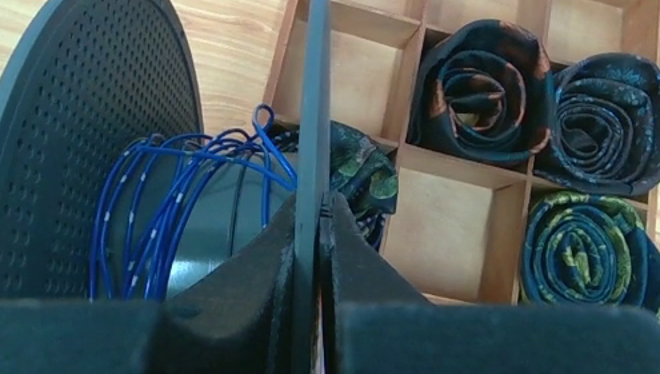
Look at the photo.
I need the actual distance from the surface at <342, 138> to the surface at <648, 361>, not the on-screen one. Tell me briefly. I'd say 29 centimetres.
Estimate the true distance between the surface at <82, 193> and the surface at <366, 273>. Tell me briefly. 9 centimetres
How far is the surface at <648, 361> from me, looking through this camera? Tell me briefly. 3 centimetres from the camera.
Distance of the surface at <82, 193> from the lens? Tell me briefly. 15 centimetres or so.
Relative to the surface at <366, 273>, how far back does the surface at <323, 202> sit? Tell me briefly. By about 4 centimetres.
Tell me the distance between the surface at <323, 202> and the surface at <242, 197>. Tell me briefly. ~4 centimetres
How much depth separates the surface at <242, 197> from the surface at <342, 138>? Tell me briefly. 15 centimetres behind.
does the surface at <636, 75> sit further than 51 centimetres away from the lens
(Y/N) N.
